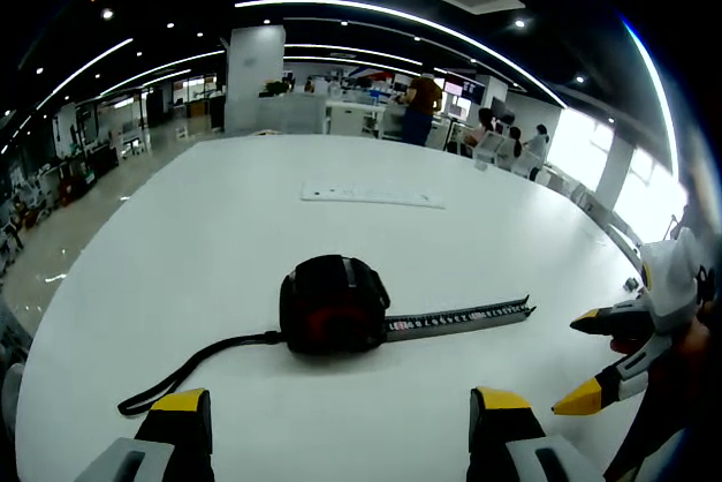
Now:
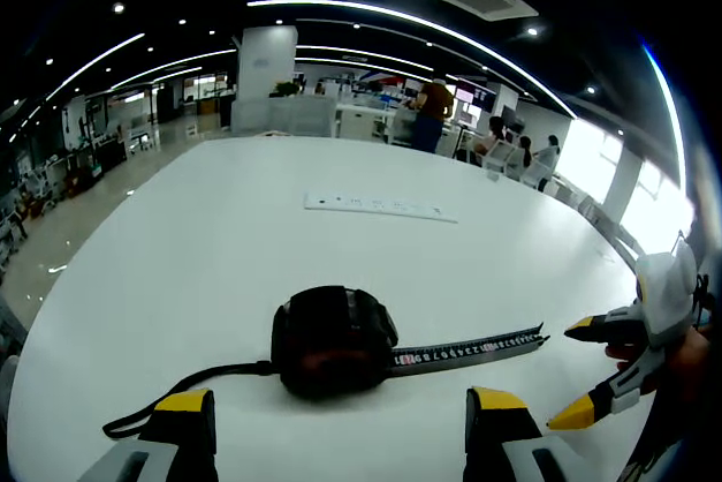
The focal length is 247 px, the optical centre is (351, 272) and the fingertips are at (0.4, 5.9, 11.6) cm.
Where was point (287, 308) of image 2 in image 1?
[293, 276]
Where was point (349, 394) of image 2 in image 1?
[348, 355]
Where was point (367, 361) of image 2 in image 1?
[364, 319]
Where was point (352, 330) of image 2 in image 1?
[350, 289]
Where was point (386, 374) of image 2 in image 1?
[382, 338]
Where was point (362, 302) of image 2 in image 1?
[357, 268]
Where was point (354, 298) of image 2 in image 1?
[350, 264]
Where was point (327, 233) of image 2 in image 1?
[323, 221]
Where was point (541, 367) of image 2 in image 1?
[531, 338]
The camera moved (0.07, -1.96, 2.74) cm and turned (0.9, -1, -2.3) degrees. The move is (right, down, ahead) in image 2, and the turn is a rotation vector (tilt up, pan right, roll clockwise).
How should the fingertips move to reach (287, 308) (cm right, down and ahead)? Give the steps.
In image 1: (293, 276)
Lens distortion: small
With the camera's turn undone = (293, 276) rotated by (-0.9, 1, 2.3) degrees = (297, 278)
Disparity in y = 278 − 308 = -30 px
Pixels from centre = 278 − 272 = 6 px
Depth = (focal length × move down − pixels from centre × move ahead) ÷ disparity = (247 × (-1.96) − 6 × 2.74) ÷ (-30) = (-484.12 − 16.44) ÷ (-30) = -500.56 ÷ (-30) = 16.7 cm
Right of the camera ≈ -4.5 cm
Down from the camera ≈ 2.5 cm
Offset = (right, down, depth) − fingertips = (-4.5, 2.5, 16.7) − (0.4, 5.9, 11.6) = (-4.9, -3.4, 5.1) cm
Between the fingers? no
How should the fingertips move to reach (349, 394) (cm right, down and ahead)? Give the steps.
In image 1: (348, 355)
Lens distortion: too large to triangulate
Depth by eye ≈ 18.6 cm
Right of the camera ≈ -0.2 cm
Down from the camera ≈ 10.1 cm
Offset = (right, down, depth) − fingertips = (-0.2, 10.1, 18.6) − (0.4, 5.9, 11.6) = (-0.6, 4.2, 7.0) cm
Between the fingers? no
